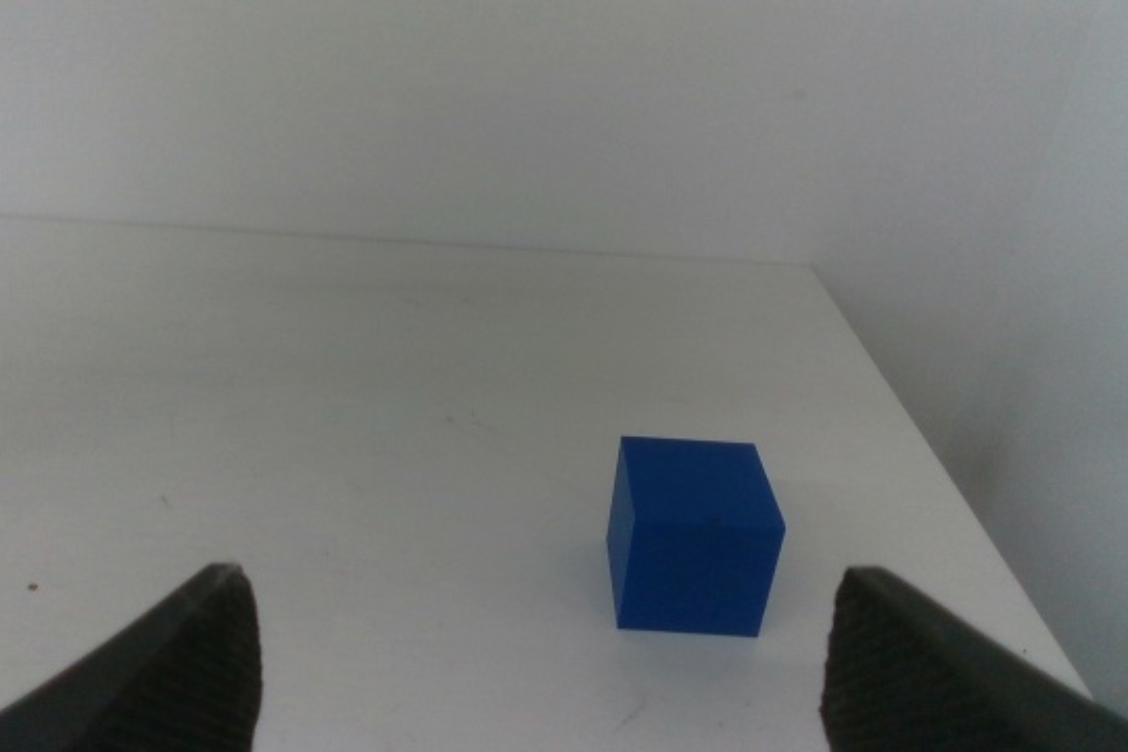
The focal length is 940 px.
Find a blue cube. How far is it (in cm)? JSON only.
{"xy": [696, 531], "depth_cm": 31.7}
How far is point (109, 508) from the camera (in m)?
0.382
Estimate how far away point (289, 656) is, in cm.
32.3
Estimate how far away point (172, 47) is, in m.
0.597
